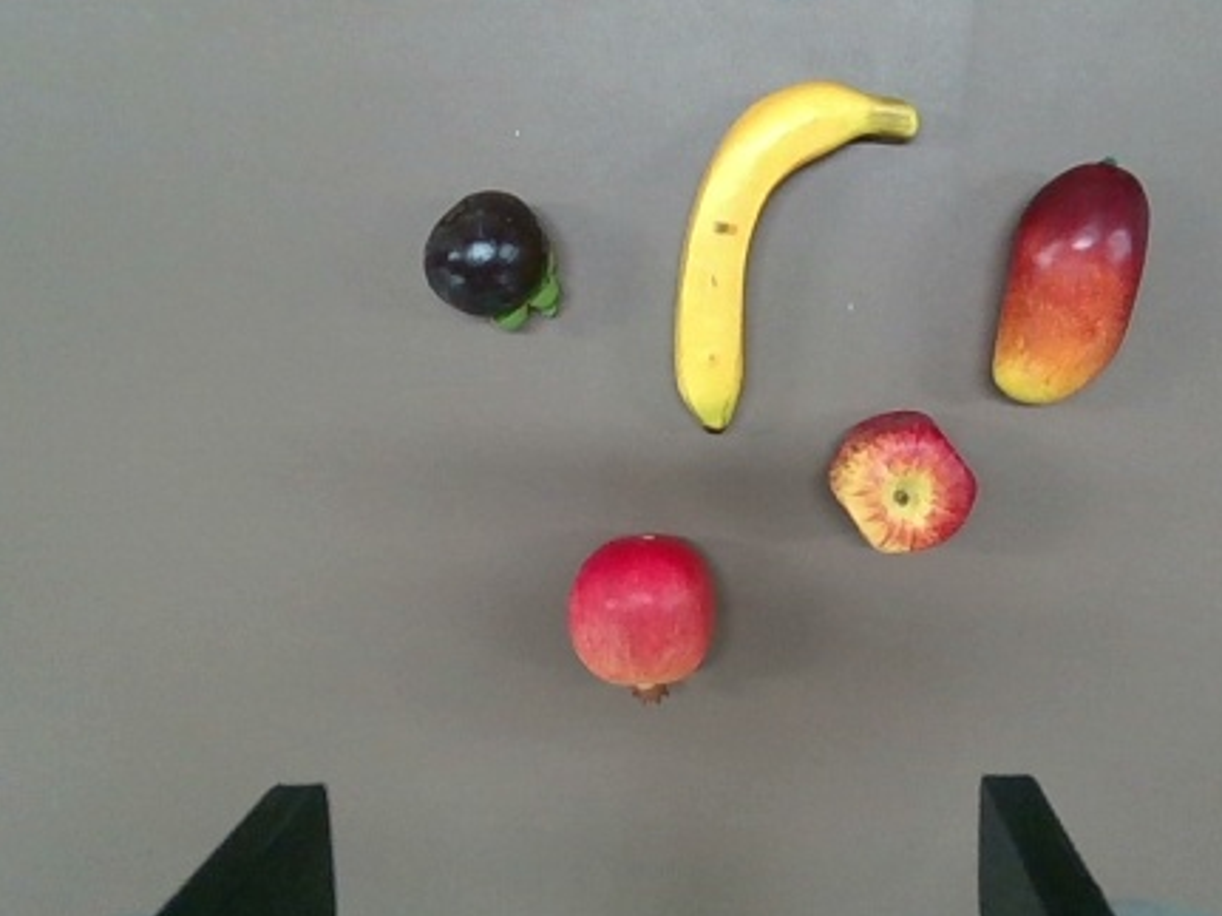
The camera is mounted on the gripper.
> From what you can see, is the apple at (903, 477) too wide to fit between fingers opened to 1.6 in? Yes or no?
yes
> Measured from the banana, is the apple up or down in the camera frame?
down
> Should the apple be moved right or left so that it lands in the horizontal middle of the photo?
left
